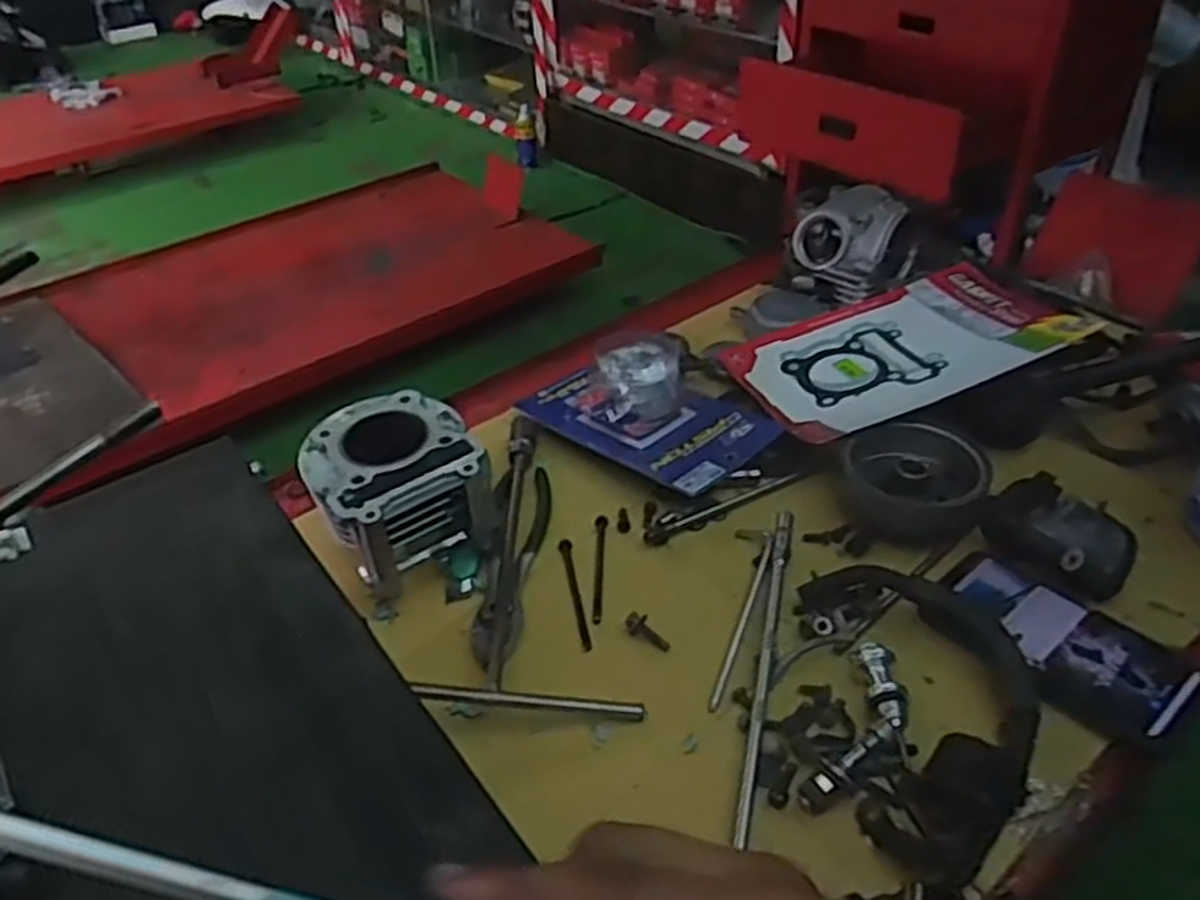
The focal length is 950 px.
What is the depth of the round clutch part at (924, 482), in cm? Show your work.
Opposite edges: (836, 483), (991, 482)
Physical span across the view ≈ 11.8 cm
Span in pixels = sqrt((991 - 836)^2 + (483 - 482)^2) = 155 px
Depth = focal length * physical span / span in pixels = 950 * 11.8 / 155 = 72.3 cm
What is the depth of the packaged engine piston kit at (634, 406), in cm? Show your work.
Opposite edges: (518, 404), (782, 432)
Physical span across the view ≈ 22.1 cm
Span in pixels = sqrt((782 - 518)^2 + (432 - 404)^2) = 265 px
Depth = focal length * physical span / span in pixels = 950 * 22.1 / 265 = 79.2 cm
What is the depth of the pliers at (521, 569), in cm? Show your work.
Opposite edges: (550, 481), (480, 667)
Physical span across the view ≈ 14.4 cm
Span in pixels = sqrt((550 - 480)^2 + (667 - 481)^2) = 199 px
Depth = focal length * physical span / span in pixels = 950 * 14.4 / 199 = 68.7 cm
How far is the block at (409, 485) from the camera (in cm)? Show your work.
Opposite edges: (372, 396), (475, 562)
Physical span across the view ≈ 14.2 cm
Span in pixels = sqrt((475 - 372)^2 + (562 - 396)^2) = 195 px
Depth = focal length * physical span / span in pixels = 950 * 14.2 / 195 = 69.2 cm
